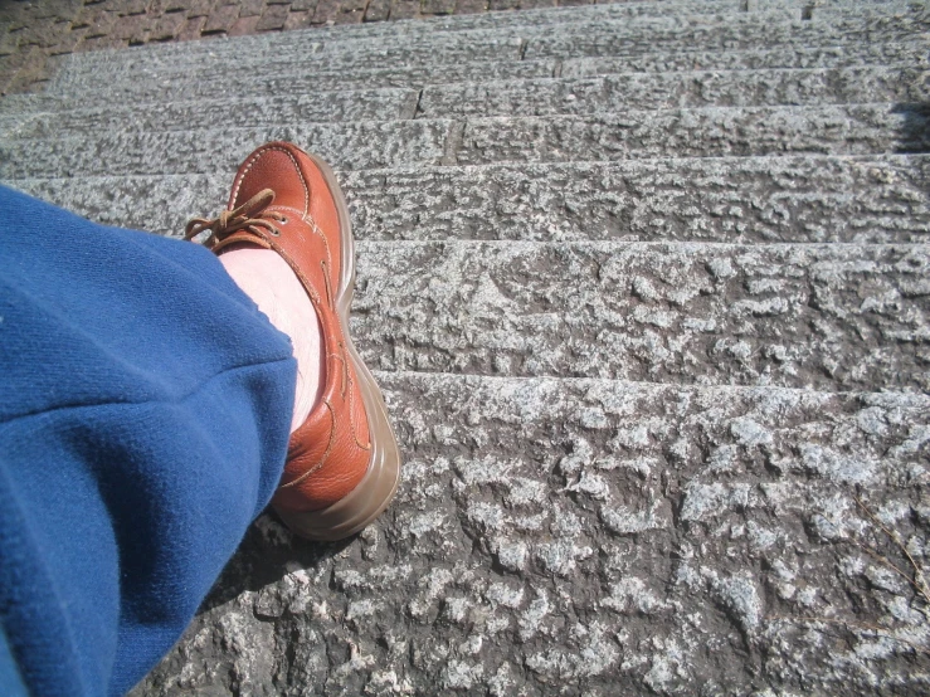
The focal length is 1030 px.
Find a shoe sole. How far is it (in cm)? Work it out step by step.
Position in the image: (374, 409)
Edges: (321, 160), (355, 530)
Size in pixels = sqrt((355 - 321)**2 + (530 - 160)**2) = 372 px
Physical size ~ 24.1 cm
Distance from the camera = focal length * physical size / size in pixels = 1030 * 24.1 / 372 = 66.7 cm
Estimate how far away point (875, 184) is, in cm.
82.1
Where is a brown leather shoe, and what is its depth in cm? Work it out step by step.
Position in the image: (349, 399)
Edges: (277, 142), (356, 531)
Size in pixels = sqrt((356 - 277)**2 + (531 - 142)**2) = 397 px
Physical size ~ 27.3 cm
Distance from the camera = focal length * physical size / size in pixels = 1030 * 27.3 / 397 = 70.8 cm
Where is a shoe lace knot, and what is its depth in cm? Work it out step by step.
Position in the image: (239, 220)
Edges: (184, 235), (280, 213)
Size in pixels = sqrt((280 - 184)**2 + (235 - 213)**2) = 98 px
Physical size ~ 7.2 cm
Distance from the camera = focal length * physical size / size in pixels = 1030 * 7.2 / 98 = 75.7 cm
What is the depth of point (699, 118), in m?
0.973
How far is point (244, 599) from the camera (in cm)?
66.7
